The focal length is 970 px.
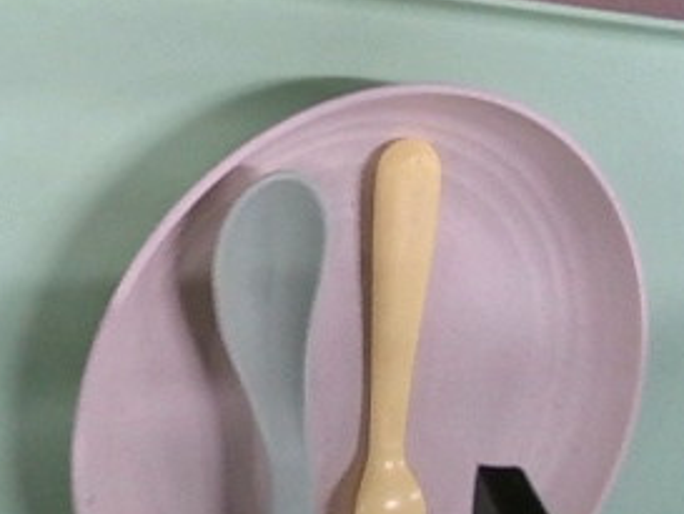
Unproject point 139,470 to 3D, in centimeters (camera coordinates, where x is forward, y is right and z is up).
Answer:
(27.2, -5.7, -5.8)

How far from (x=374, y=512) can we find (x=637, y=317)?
4.22 inches

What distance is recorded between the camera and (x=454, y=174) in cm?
30.2

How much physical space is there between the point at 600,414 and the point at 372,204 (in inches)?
4.60

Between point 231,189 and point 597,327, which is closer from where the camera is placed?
point 231,189

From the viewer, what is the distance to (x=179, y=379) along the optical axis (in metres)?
0.274

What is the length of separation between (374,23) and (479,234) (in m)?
0.077

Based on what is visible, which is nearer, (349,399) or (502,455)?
(349,399)

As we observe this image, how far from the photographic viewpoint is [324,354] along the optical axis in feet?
0.989

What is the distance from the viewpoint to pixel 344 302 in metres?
0.300

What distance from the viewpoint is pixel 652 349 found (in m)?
0.380

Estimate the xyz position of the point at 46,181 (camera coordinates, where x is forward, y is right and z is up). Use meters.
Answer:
(0.248, -0.077, 0.020)

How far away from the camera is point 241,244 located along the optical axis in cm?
25.7

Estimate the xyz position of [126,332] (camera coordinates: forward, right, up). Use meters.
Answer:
(0.258, -0.058, -0.020)

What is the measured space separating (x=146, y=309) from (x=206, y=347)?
25 mm

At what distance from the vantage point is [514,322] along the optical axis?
335mm

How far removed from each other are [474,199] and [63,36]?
13.8 centimetres

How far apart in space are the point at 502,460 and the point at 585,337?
51mm

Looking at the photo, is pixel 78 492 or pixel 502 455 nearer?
pixel 78 492

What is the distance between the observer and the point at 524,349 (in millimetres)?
340

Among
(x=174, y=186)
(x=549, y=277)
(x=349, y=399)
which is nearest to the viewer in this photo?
(x=174, y=186)

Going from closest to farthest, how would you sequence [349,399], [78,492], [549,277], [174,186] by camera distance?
[78,492] → [174,186] → [349,399] → [549,277]

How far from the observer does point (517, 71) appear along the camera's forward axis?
0.316 meters
